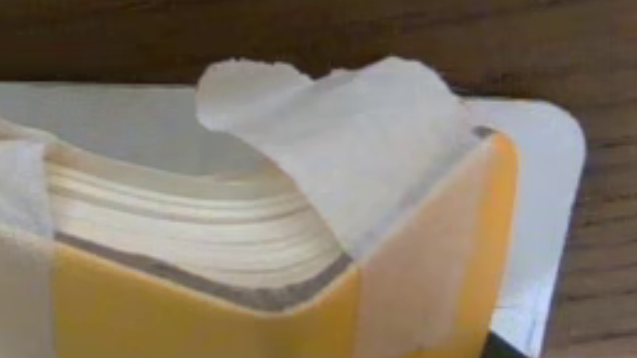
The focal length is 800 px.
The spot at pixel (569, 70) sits 9 centimeters from the camera.
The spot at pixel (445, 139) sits 8 centimeters from the camera.
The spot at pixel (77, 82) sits 8 centimeters from the camera.
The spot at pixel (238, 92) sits 8 centimeters from the camera.
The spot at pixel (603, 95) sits 9 centimeters from the camera.
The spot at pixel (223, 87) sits 8 centimeters from the camera.
